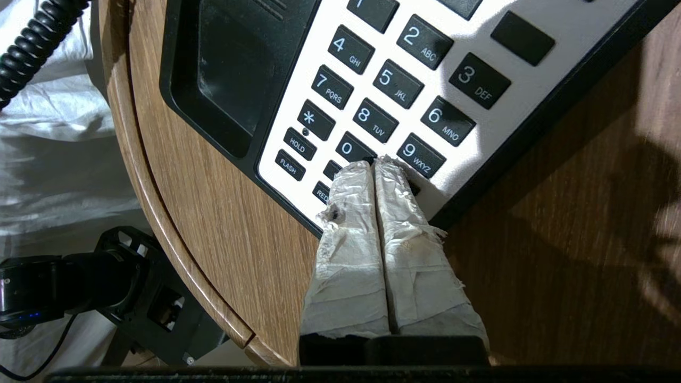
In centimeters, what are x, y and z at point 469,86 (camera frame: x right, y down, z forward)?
(3.7, -3.1, 10.1)

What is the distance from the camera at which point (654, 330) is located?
5.47 inches

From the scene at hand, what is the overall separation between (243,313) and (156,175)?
0.118 metres

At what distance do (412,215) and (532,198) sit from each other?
0.243 ft

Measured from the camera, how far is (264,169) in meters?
0.159

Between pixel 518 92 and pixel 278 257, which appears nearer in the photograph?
pixel 518 92

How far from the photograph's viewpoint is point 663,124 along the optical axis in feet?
0.386

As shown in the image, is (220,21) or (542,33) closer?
(542,33)

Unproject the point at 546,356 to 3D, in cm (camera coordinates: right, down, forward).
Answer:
(9.7, 7.8, 16.2)

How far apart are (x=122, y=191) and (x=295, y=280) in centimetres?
48.3

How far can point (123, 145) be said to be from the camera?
24.4cm

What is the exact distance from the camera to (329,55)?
0.119 meters

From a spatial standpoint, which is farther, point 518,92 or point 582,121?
point 582,121

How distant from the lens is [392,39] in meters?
0.107

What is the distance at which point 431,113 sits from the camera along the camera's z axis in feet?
0.358

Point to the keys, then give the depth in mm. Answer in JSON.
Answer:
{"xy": [396, 85], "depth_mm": 111}

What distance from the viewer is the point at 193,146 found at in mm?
219

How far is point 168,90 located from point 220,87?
2.6 cm
